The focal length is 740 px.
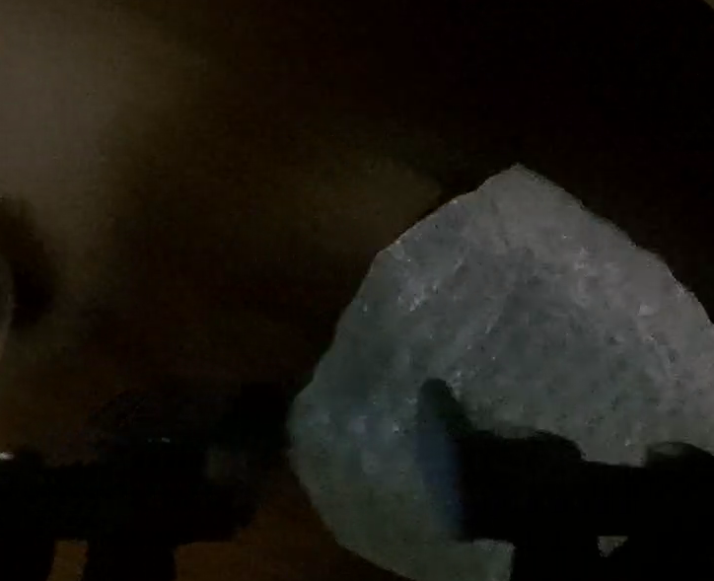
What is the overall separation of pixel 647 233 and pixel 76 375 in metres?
0.133

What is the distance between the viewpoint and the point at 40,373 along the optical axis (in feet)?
0.518

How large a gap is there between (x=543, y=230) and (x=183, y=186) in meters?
0.074

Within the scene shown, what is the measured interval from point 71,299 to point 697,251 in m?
0.142

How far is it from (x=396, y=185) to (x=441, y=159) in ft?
0.036

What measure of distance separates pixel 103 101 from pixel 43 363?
0.060 metres

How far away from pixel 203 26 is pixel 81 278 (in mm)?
60

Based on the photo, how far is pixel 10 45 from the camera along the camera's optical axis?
0.144 metres

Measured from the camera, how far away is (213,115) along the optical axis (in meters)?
0.149

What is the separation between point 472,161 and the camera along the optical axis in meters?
0.155

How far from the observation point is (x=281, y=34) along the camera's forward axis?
148mm

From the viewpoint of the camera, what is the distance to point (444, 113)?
0.153 meters

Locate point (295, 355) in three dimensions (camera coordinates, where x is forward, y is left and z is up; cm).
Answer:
(16.2, 1.3, -1.4)

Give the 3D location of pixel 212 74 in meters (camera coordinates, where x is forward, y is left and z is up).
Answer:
(0.148, 0.030, 0.044)

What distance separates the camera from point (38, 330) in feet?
0.510

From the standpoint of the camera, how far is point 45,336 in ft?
0.511

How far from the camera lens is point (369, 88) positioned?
5.92 inches

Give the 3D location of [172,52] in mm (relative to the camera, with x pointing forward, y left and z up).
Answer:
(146, 39, 49)
